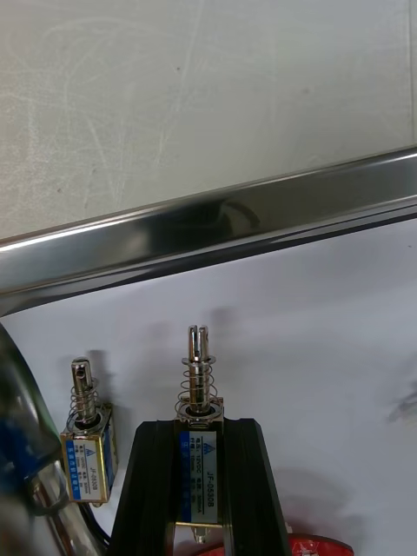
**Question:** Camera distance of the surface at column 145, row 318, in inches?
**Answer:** The surface at column 145, row 318 sits about 4 in away.

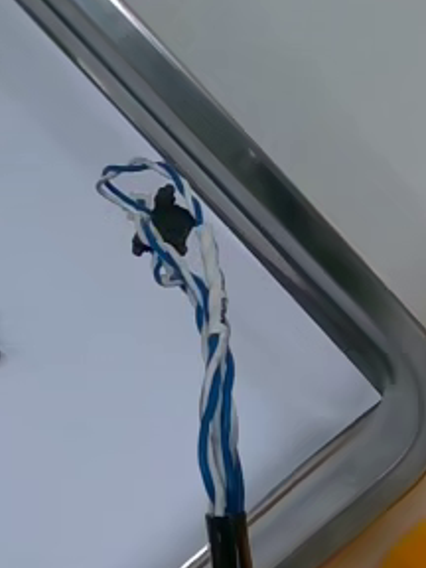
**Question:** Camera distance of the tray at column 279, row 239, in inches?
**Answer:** The tray at column 279, row 239 sits about 10 in away.

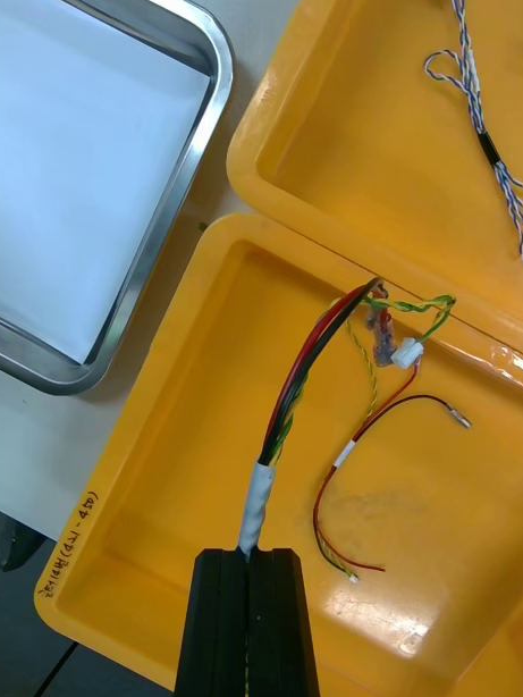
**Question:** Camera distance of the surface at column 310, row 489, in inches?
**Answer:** The surface at column 310, row 489 sits about 13 in away.

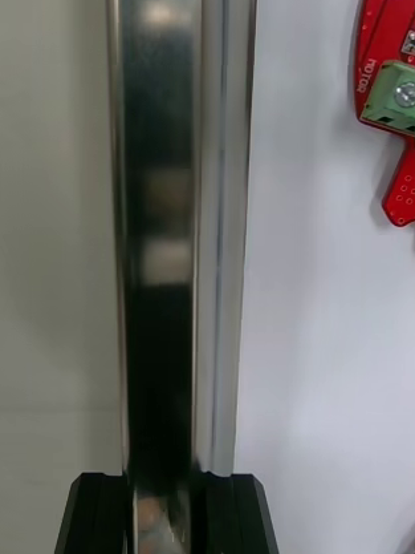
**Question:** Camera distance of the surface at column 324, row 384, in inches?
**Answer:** The surface at column 324, row 384 sits about 5 in away.

